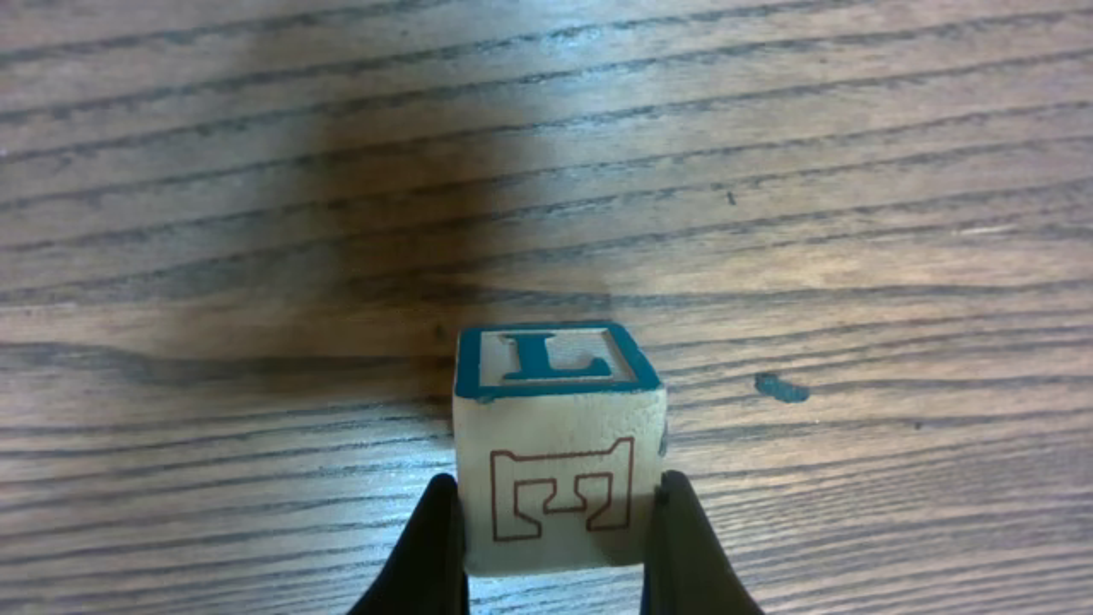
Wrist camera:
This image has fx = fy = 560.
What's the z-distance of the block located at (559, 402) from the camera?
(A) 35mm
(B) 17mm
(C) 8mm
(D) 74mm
D
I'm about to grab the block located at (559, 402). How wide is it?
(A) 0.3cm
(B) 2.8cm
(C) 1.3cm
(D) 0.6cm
B
